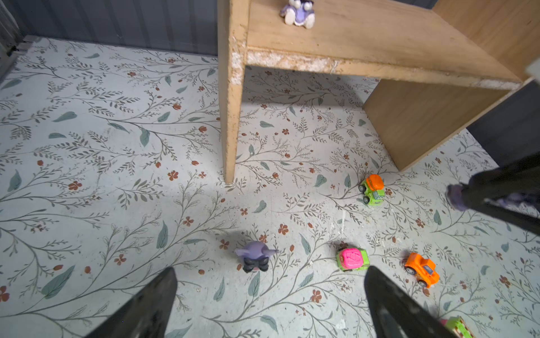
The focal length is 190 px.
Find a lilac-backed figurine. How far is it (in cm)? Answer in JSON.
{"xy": [299, 14], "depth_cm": 18.0}
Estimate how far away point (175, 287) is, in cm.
9.5
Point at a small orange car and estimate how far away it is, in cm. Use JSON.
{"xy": [419, 265], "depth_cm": 29.9}
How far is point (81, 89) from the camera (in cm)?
35.6
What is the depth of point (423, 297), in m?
0.299
